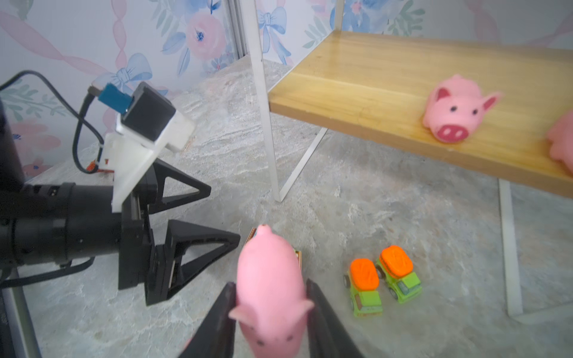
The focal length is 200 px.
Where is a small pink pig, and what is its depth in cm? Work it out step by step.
Pixel: (456, 106)
Endpoints: (434, 135), (475, 83)
Size in the image = √((475 − 434)² + (135 − 83)²) = 66 px
True size ≈ 4.3 cm
Depth = focal length × true size / size in the image = 200 × 4.3 / 66 = 13.0 cm
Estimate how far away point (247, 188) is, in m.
0.345
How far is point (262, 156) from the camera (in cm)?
39.0
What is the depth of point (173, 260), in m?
0.158
